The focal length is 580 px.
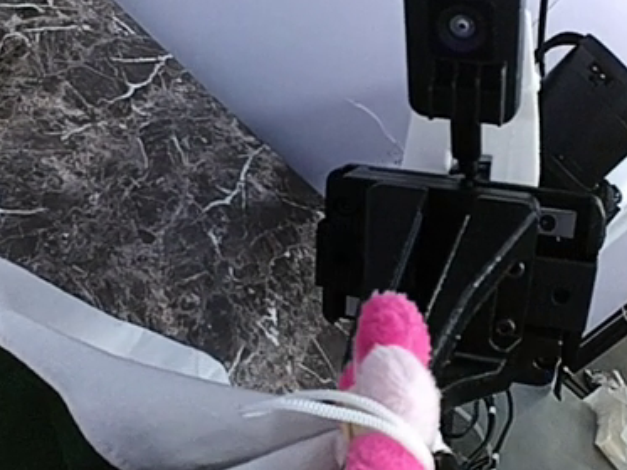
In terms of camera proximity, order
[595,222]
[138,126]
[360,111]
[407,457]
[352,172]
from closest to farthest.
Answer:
[407,457] → [595,222] → [352,172] → [138,126] → [360,111]

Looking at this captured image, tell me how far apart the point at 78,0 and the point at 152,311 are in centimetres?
44.0

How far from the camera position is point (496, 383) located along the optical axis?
184 mm

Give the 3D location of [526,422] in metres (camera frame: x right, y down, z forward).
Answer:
(0.271, 0.250, 0.692)

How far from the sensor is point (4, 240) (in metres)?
0.380

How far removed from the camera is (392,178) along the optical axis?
195 mm

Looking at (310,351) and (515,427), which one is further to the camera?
(515,427)

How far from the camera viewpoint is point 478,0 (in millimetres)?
150

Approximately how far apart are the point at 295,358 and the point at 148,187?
0.682ft

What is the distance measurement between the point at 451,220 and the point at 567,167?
0.321ft

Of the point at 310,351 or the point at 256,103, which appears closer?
the point at 310,351

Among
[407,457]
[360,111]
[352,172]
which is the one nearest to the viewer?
[407,457]

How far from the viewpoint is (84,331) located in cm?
37.7

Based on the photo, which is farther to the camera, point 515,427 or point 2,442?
point 515,427

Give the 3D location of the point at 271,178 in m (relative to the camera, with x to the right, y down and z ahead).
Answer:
(-0.051, -0.067, 0.690)

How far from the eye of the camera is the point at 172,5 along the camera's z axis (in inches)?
30.25

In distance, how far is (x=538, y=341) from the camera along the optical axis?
186 mm

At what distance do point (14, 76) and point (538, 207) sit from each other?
495 mm

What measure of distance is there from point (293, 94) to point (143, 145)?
0.270 metres

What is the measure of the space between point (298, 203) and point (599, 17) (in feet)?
1.439

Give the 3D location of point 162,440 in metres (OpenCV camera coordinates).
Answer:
(-0.041, 0.055, 0.144)

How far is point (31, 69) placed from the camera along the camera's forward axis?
51.0 cm

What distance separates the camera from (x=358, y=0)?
69.1cm
